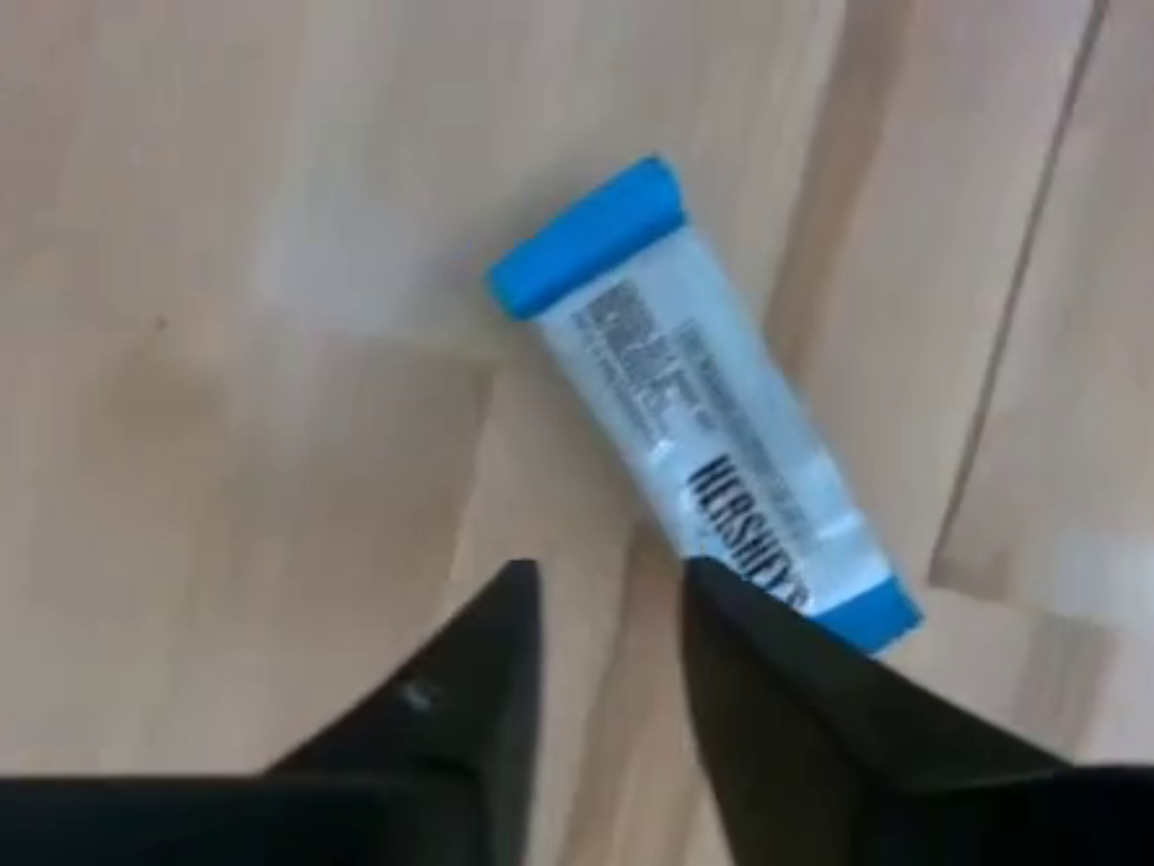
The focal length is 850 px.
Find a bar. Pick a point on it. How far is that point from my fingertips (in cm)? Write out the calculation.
Where the fingertips would meet: pixel (633, 606), depth ≈ 10.9 cm
Bar: pixel (704, 434), depth ≈ 14.1 cm
Forward = object depth − fingertip depth = 14.1 − 10.9 = 3.2 cm
Right of the fingertips ≈ 1.5 cm
Down from the fingertips ≈ -2.3 cm
Distance = √(forward² + right² + down²) = √(3.2² + 1.5² + (-2.3)²) = 4.2 cm
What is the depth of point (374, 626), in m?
0.150
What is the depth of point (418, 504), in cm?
14.8
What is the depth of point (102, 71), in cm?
13.6
